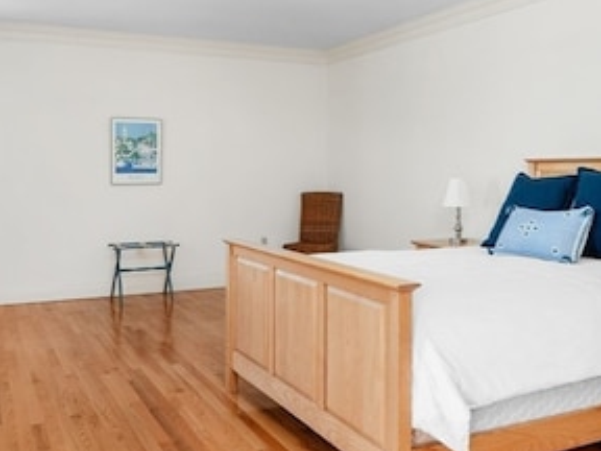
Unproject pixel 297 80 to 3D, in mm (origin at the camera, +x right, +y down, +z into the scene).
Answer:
(-27, -1548, 7371)

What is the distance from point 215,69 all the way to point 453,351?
17.1 ft

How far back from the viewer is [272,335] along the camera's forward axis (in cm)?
333

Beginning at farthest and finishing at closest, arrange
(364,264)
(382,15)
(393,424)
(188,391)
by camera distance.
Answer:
1. (382,15)
2. (188,391)
3. (364,264)
4. (393,424)

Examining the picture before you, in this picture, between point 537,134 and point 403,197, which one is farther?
point 403,197

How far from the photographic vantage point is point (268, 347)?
3.37 meters

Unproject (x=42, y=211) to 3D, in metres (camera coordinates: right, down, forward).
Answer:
(-2.32, -0.13, 6.42)

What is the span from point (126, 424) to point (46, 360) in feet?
4.53

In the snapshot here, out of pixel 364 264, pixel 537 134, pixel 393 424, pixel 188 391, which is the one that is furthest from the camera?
pixel 537 134

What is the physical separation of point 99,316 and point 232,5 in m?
2.72

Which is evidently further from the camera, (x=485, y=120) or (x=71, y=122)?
(x=71, y=122)

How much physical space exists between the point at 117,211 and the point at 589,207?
454 cm

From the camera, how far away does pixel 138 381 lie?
13.2 ft

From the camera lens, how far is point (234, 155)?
7161 mm

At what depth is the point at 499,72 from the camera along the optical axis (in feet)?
16.4

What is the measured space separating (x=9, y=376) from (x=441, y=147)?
3556 millimetres

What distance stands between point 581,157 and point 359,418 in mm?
2605

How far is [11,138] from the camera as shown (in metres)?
6.26

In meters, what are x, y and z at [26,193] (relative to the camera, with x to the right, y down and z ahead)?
(-2.45, -0.30, 6.35)

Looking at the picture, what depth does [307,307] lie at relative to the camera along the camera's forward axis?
9.70 ft

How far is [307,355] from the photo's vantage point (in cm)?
296

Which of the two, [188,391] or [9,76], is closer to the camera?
[188,391]

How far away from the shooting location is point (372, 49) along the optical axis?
6.57 metres
